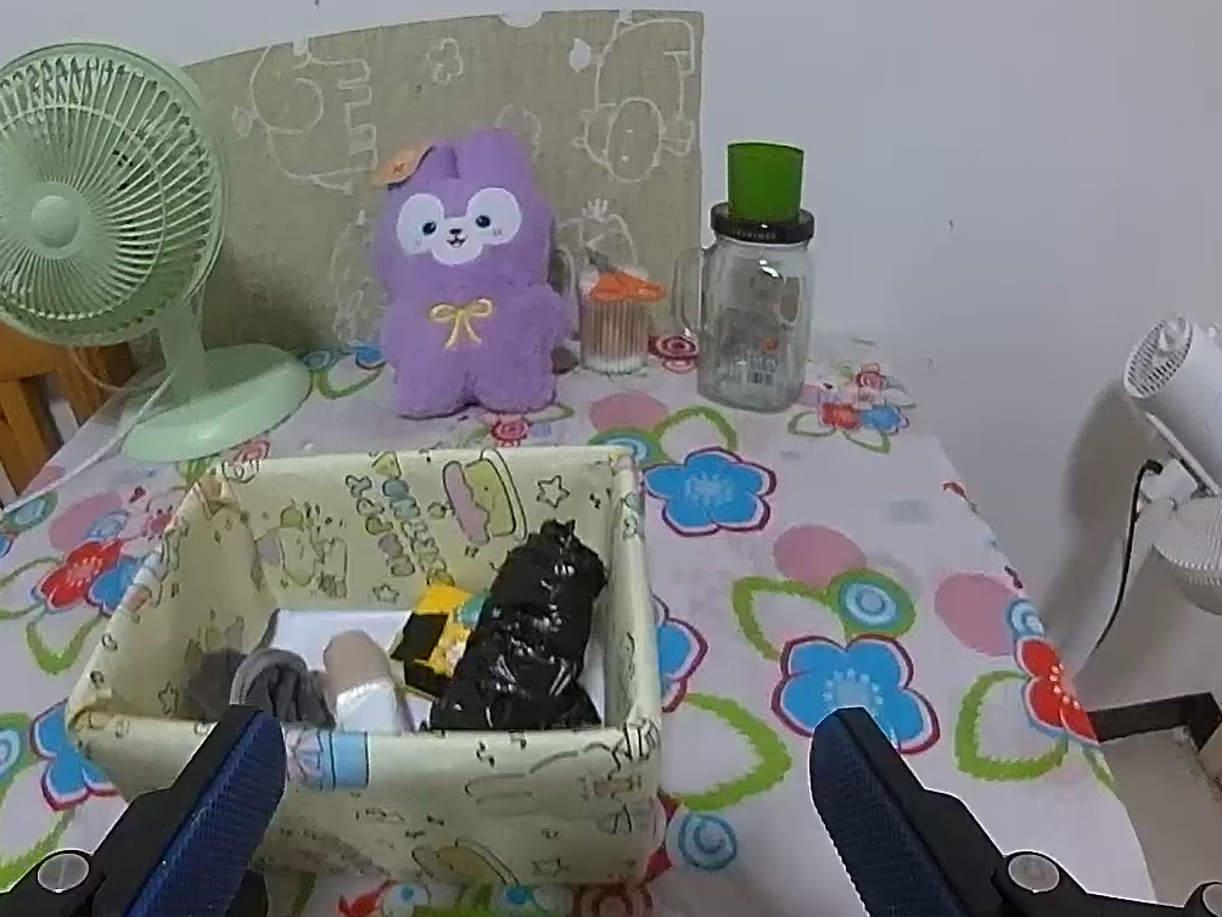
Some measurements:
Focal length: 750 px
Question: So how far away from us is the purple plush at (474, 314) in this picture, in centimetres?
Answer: 50.3 cm.

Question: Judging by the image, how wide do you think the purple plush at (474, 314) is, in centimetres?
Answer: I'd estimate 12.0 cm.

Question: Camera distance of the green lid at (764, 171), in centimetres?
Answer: About 42.9 cm from the camera.

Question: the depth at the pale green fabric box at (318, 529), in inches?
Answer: It's about 13.1 in away.

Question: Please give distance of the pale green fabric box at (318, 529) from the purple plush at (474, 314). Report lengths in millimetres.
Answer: I'd say 229 mm.

